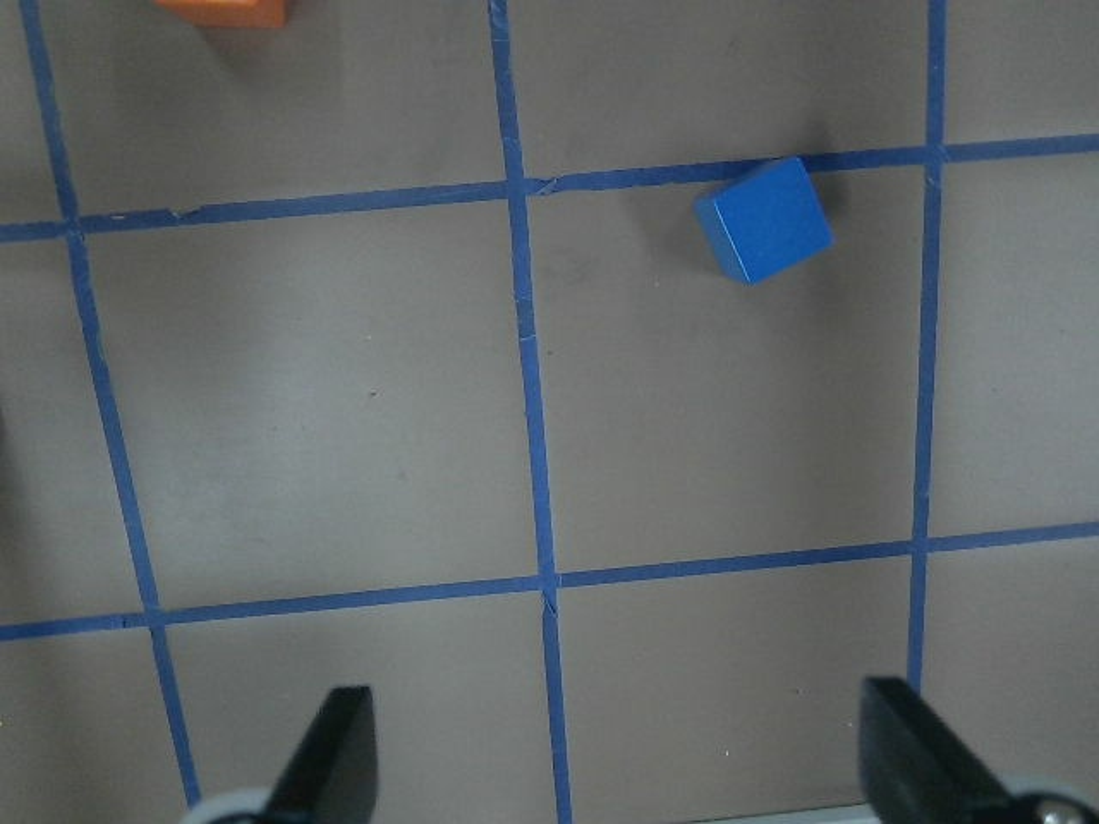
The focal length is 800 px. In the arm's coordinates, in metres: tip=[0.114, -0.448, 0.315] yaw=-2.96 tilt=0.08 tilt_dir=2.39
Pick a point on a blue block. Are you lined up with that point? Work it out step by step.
Blue block: at (765, 224)
Where the gripper would land: (550, 420)
Gap right in the picture ≈ 0.108 m
Gap up in the picture ≈ 0.108 m
Picture right, in the arm's axes = (cos(yaw), sin(yaw)) = (cos(-2.96), sin(-2.96)) = (-0.984, -0.181)
Picture up, in the arm's axes = (-sin(yaw), cos(yaw)) = (0.181, -0.984)
Move = gap right · picture right + gap up · picture up = 0.108 · (-0.984, -0.181) + 0.108 · (0.181, -0.984) = (-0.087, -0.126) m
Target = tip + move = (0.114, -0.448) + (-0.087, -0.126) = (0.027, -0.574) m
Distance to move = √((-0.087)² + (-0.126)²) = 0.153 m
Lined up (within 0.02 m)? 0.153 ≥ 0.02, so no
